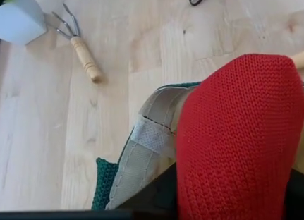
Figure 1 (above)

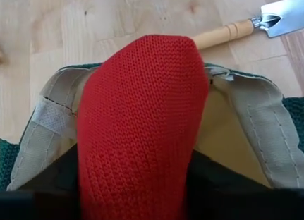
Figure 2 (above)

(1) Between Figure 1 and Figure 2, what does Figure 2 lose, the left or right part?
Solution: left
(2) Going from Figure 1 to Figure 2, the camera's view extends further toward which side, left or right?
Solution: right
